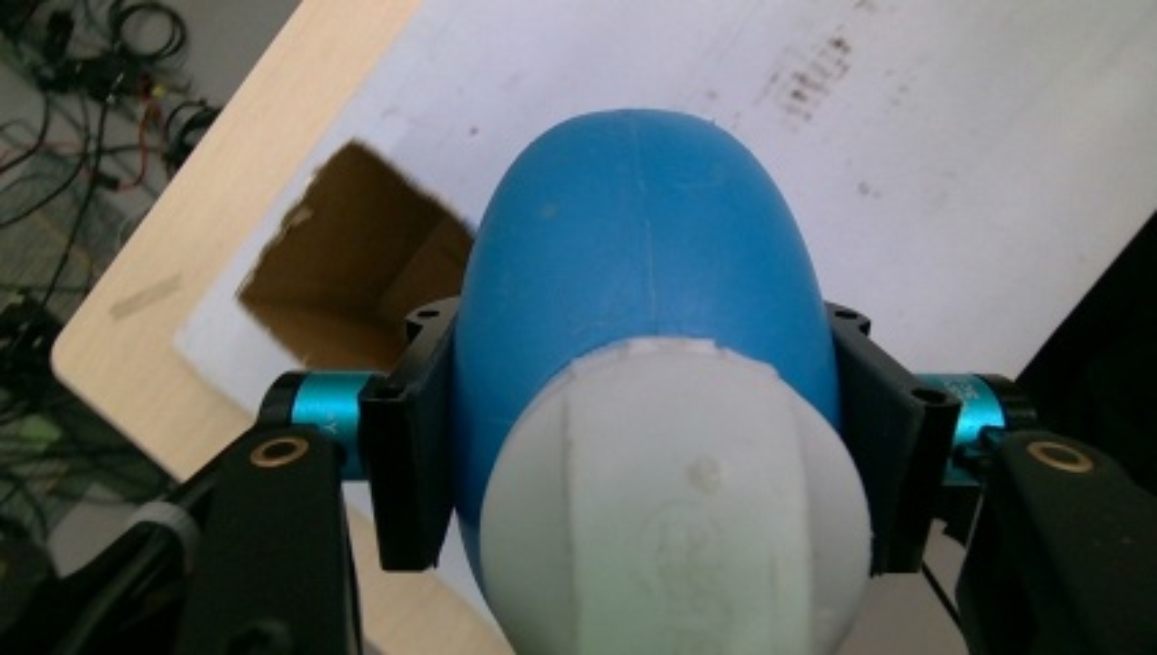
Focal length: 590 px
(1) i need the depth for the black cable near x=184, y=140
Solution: 110.1 centimeters
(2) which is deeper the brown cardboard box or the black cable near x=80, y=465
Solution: the black cable
